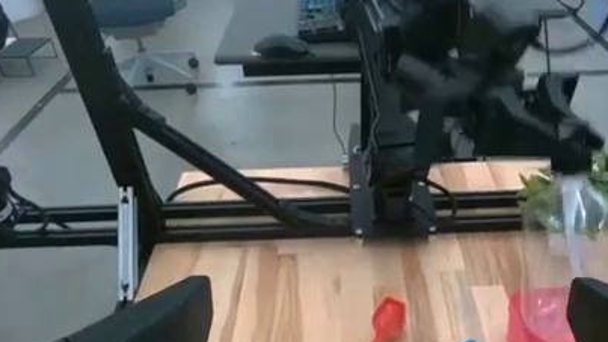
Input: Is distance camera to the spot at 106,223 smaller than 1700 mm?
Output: Yes
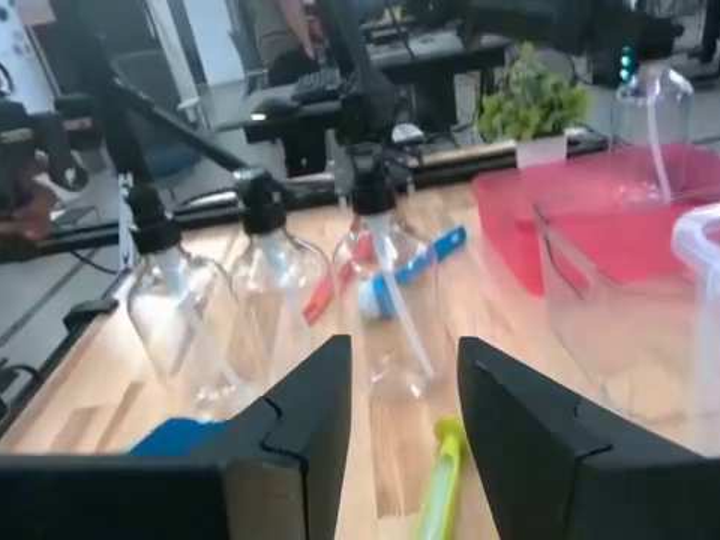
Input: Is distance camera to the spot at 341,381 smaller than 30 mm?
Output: No
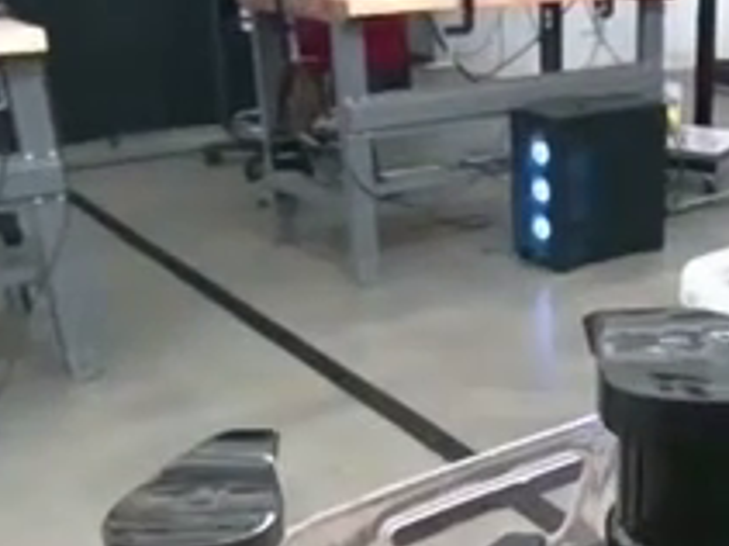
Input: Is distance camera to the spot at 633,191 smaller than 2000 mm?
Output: No
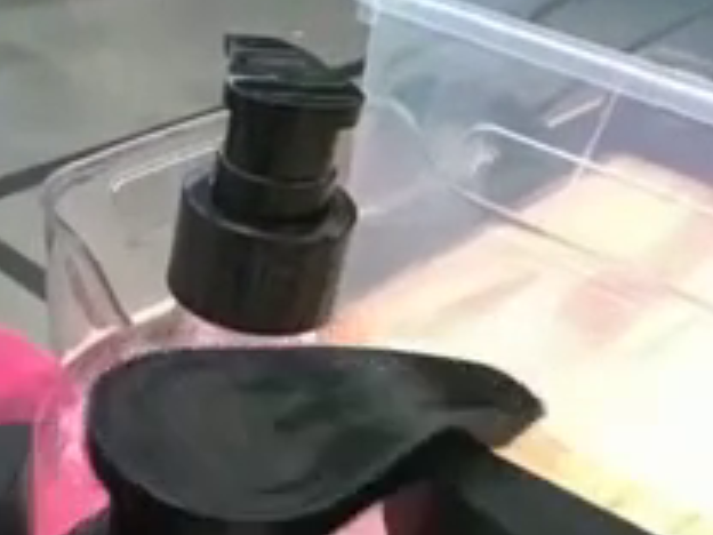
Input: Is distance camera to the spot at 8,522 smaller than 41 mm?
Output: No
